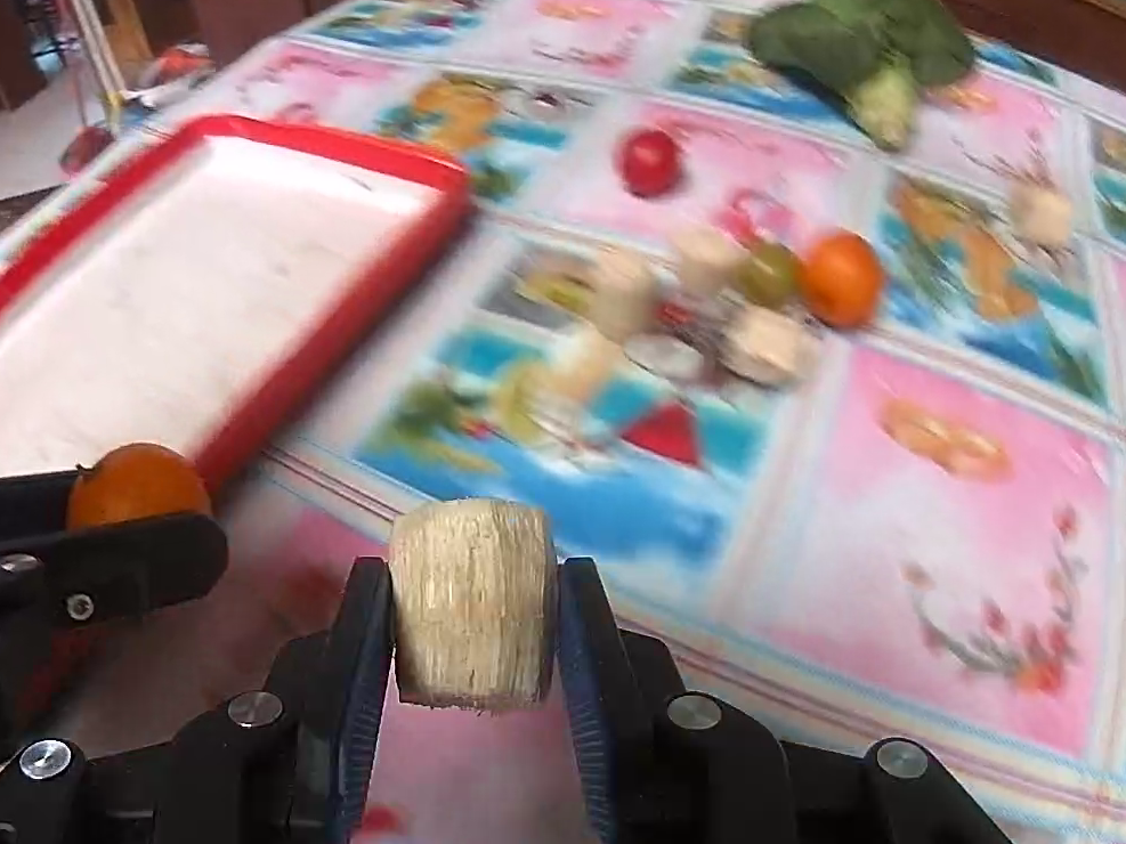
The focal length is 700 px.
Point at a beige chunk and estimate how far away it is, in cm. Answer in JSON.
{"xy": [474, 573], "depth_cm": 10.7}
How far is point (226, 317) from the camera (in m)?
0.287
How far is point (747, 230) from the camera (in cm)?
28.1
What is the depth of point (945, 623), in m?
0.163
